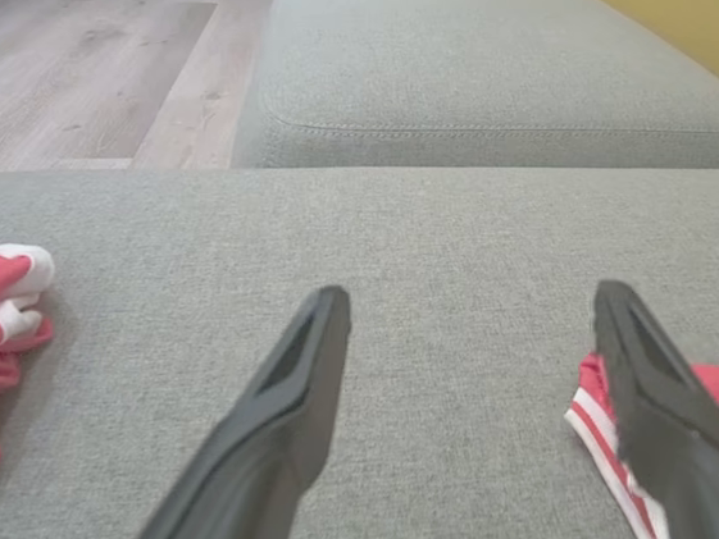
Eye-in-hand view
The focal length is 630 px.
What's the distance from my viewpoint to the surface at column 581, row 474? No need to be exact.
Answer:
8 inches
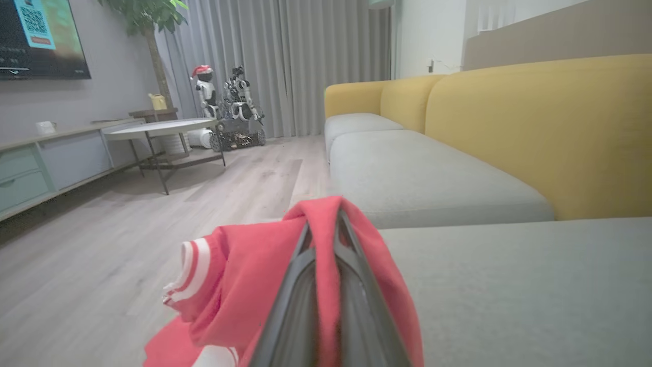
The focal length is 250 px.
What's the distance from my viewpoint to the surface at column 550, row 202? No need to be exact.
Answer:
26 inches
